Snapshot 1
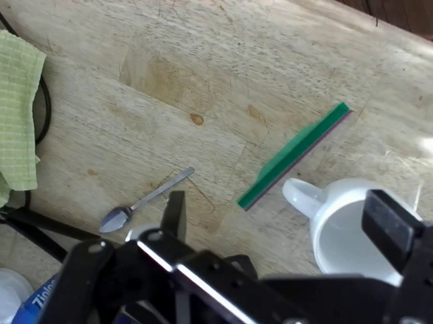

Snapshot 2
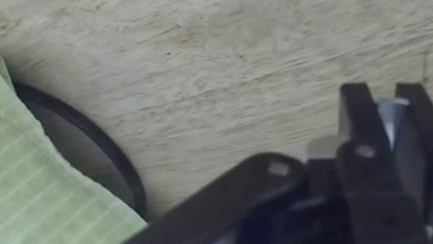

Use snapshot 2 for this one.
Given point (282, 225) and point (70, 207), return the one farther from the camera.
point (70, 207)
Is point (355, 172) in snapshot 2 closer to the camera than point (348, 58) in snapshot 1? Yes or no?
yes
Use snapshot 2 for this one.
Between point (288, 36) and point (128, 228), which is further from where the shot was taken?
point (128, 228)
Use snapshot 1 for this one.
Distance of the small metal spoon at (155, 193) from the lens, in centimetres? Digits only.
41.6
